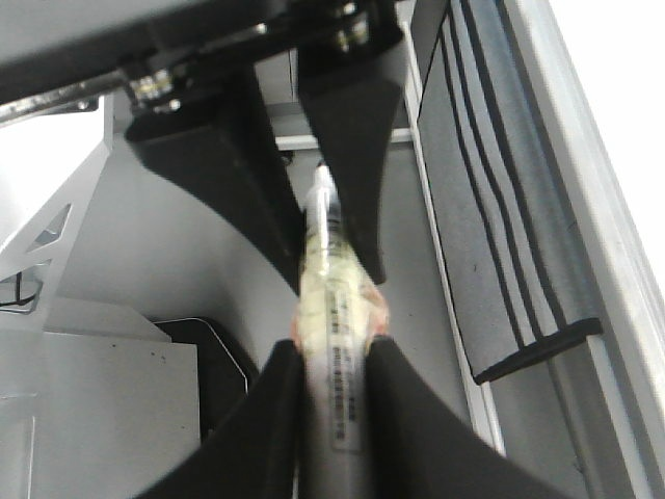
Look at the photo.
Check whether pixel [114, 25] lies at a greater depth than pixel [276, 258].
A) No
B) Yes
A

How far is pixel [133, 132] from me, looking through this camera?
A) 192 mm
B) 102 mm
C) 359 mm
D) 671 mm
B

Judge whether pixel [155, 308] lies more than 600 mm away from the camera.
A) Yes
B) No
A

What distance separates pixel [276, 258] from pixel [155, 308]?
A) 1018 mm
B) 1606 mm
A

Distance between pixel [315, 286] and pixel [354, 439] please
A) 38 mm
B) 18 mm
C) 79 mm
A

